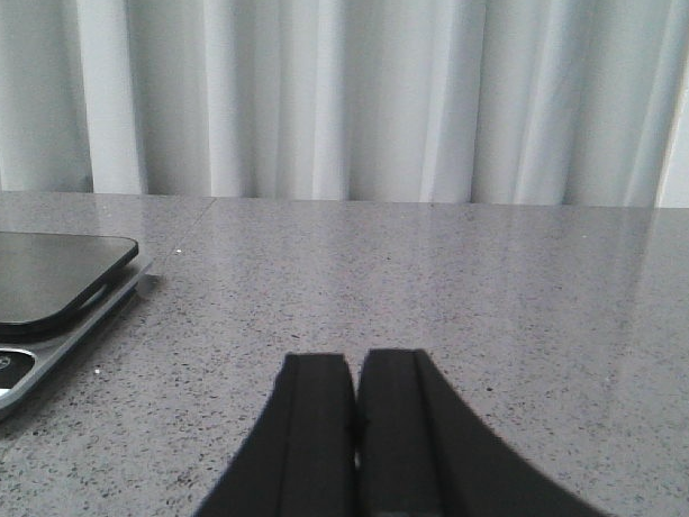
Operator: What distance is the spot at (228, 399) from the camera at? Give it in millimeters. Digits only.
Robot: 298
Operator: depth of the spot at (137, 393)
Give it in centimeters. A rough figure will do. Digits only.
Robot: 30
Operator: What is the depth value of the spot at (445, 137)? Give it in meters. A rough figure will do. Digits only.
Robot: 0.68
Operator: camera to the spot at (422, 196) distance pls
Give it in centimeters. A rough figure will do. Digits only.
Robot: 72
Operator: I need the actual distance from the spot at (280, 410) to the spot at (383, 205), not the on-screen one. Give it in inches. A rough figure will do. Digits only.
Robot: 24
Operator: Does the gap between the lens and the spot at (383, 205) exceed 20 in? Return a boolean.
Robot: True
